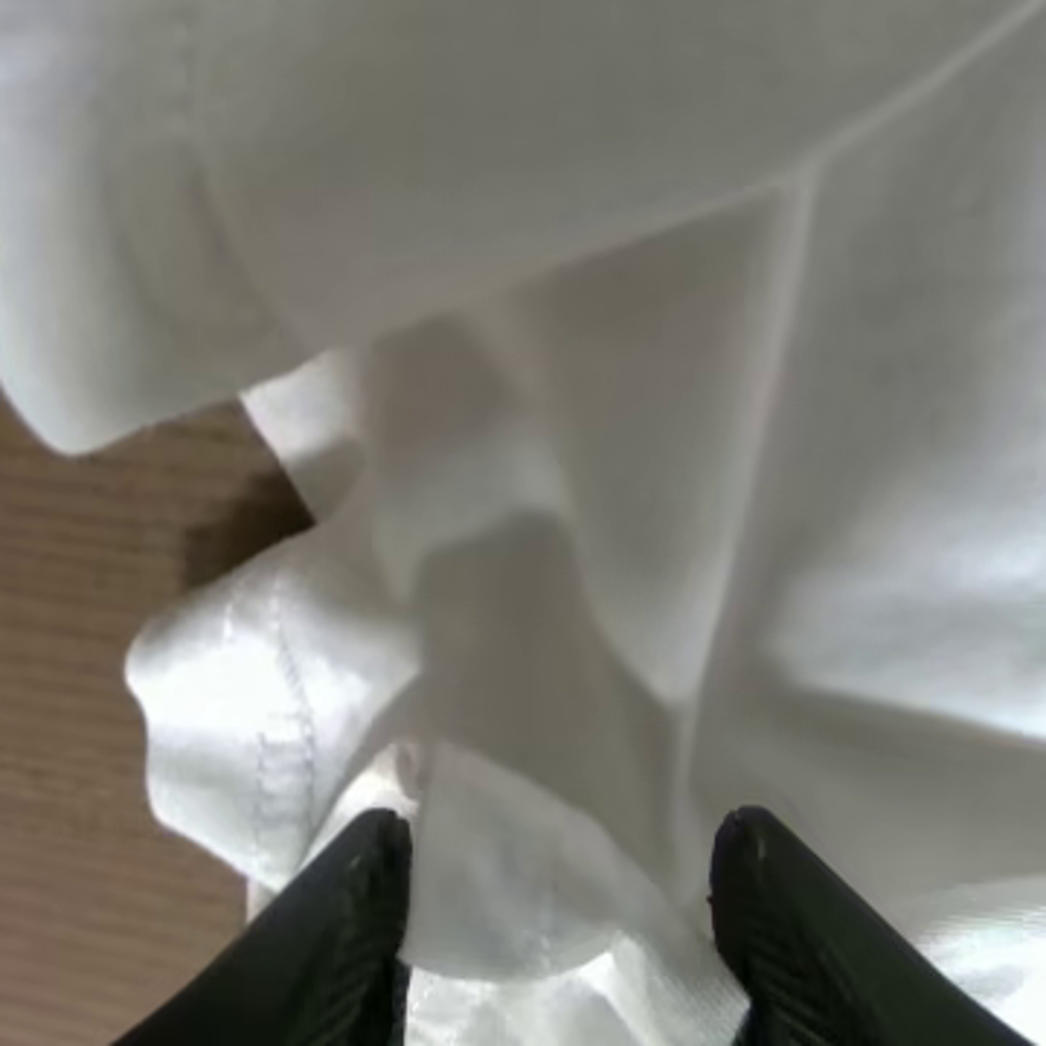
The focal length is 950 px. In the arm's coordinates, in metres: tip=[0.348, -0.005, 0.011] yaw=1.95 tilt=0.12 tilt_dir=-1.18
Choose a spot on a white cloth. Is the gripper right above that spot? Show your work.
White cloth: pixel (878, 422)
Where the gripper would land: (557, 847)
Error right in the image ~ 0.029 m
Error up in the image ~ 0.040 m
Image right, in the arm's axes = (cos(yaw), sin(yaw)) = (cos(1.95), sin(1.95)) = (-0.370, 0.929)
Image up, in the arm's axes = (-sin(yaw), cos(yaw)) = (-0.929, -0.370)
Move = error right * image right + error up * image up = 0.029 * (-0.370, 0.929) + 0.040 * (-0.929, -0.370) = (-0.048, 0.012) m
Goal = tip + move = (0.348, -0.005) + (-0.048, 0.012) = (0.300, 0.007) m
Distance to move = sqrt((-0.048)**2 + 0.012**2) = 0.049 m
Lined up (within 0.02 m)? 0.049 >= 0.02, so no
